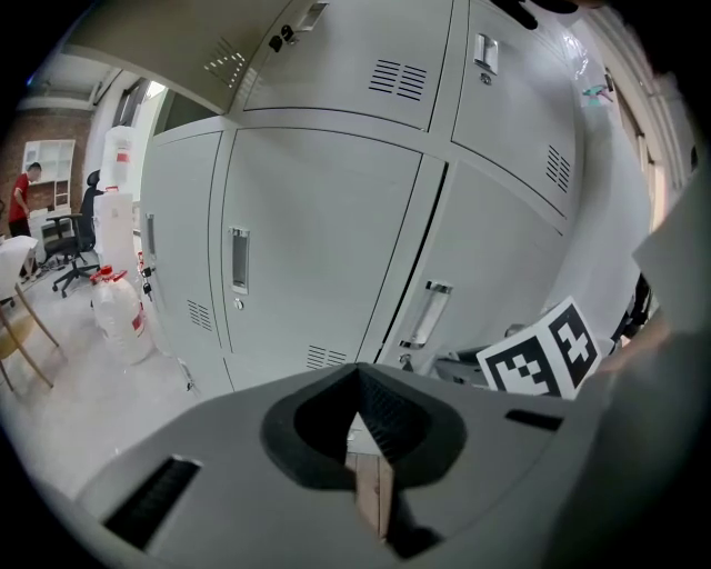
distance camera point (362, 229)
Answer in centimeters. about 20.0 cm
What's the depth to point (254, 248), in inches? about 8.5 in
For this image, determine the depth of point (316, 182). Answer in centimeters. about 18.3 cm
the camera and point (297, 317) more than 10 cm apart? yes
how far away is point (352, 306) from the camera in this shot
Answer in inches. about 9.3 in
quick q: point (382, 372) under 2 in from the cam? no
